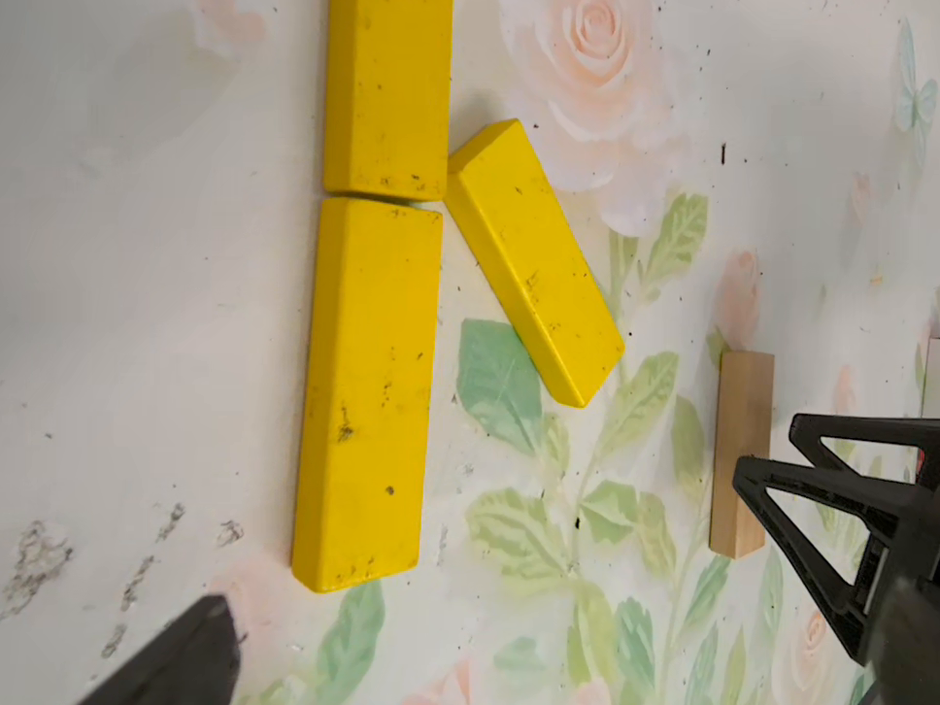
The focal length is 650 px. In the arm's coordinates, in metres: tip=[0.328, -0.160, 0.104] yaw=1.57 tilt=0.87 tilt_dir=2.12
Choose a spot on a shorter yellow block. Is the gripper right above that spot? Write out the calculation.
Shorter yellow block: at (533, 261)
Where the gripper would land: (312, 480)
Gap right in the image ≈ 0.071 m
Gap up in the image ≈ 0.045 m
Image right, in the arm's axes = (cos(yaw), sin(yaw)) = (cos(1.57), sin(1.57)) = (0.001, 1.000)
Image up, in the arm's axes = (-sin(yaw), cos(yaw)) = (-1.000, 0.001)
Move = gap right * image right + gap up * image up = 0.071 * (0.001, 1.000) + 0.045 * (-1.000, 0.001) = (-0.045, 0.071) m
New position = tip + move = (0.328, -0.160) + (-0.045, 0.071) = (0.283, -0.089) m
Length of the move = sqrt((-0.045)^2 + 0.071^2) = 0.084 m
Lined up (within 0.02 m)? 0.084 >= 0.02, so no
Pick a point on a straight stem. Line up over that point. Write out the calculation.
Straight stem: at (387, 67)
Where the gripper would land: (312, 480)
Gap right in the image ≈ 0.022 m
Gap up in the image ≈ 0.093 m
Image right, in the arm's axes = (cos(yaw), sin(yaw)) = (cos(1.57), sin(1.57)) = (0.001, 1.000)
Image up, in the arm's axes = (-sin(yaw), cos(yaw)) = (-1.000, 0.001)
Move = gap right * image right + gap up * image up = 0.022 * (0.001, 1.000) + 0.093 * (-1.000, 0.001) = (-0.093, 0.022) m
New position = tip + move = (0.328, -0.160) + (-0.093, 0.022) = (0.235, -0.138) m
Length of the move = sqrt((-0.093)^2 + 0.022^2) = 0.096 m
Lined up already (within 0.02 m)? 0.096 >= 0.02, so no
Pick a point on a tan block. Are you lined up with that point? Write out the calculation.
Tan block: at (742, 446)
Where the gripper would land: (312, 480)
Gap right in the image ≈ 0.204 m
Gap up in the image ≈ -0.041 m, after correcting for the viewing angle (in raw pixels, the point is above the landing spot)
Image right, in the arm's axes = (cos(yaw), sin(yaw)) = (cos(1.57), sin(1.57)) = (0.001, 1.000)
Image up, in the arm's axes = (-sin(yaw), cos(yaw)) = (-1.000, 0.001)
Move = gap right * image right + gap up * image up = 0.204 * (0.001, 1.000) + (-0.041) * (-1.000, 0.001) = (0.041, 0.204) m
New position = tip + move = (0.328, -0.160) + (0.041, 0.204) = (0.369, 0.044) m
Length of the move = sqrt(0.041^2 + 0.204^2) = 0.208 m
Lined up (within 0.02 m)? 0.208 >= 0.02, so no
